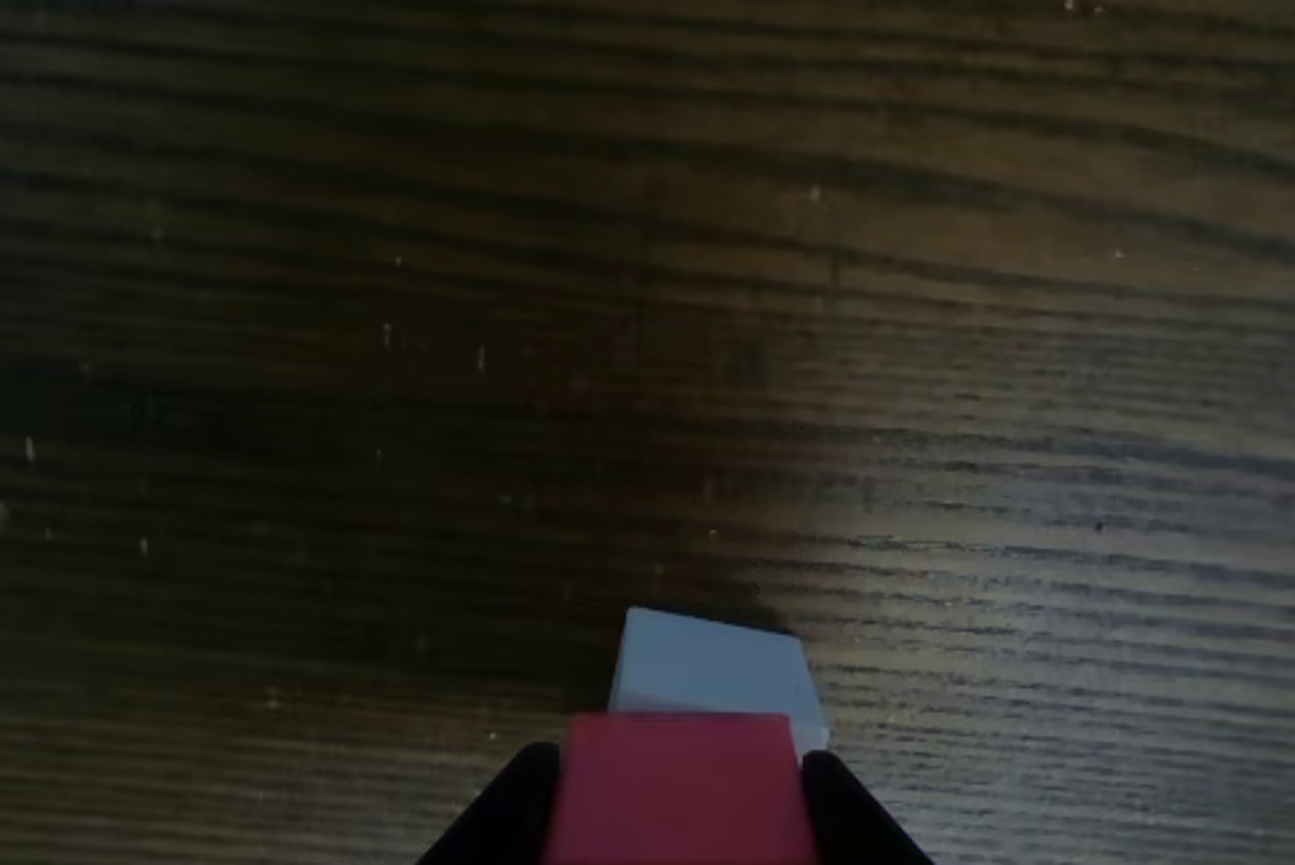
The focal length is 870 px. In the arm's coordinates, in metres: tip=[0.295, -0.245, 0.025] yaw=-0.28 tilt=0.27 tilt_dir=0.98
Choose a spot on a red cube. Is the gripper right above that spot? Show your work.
Red cube: pixel (667, 836)
Spot straight below the gripper: (670, 805)
Error right in the image ≈ 0.000 m
Error up in the image ≈ 0.007 m (as if seen from straight overhead; perspective puts the point's pixel below the landing spot)
Image right, in the arm's axes = (cos(yaw), sin(yaw)) = (cos(-0.28), sin(-0.28)) = (0.961, -0.276)
Image up, in the arm's axes = (-sin(yaw), cos(yaw)) = (0.276, 0.961)
Move = error right × image right + error up × image up = 0.000 × (0.961, -0.276) + 0.007 × (0.276, 0.961) = (0.002, 0.007) m
Goal = tip + move = (0.295, -0.245) + (0.002, 0.007) = (0.297, -0.238) m
Distance to move = √(0.002² + 0.007²) = 0.007 m
Lined up (within 0.02 m)? 0.007 < 0.02, so yes
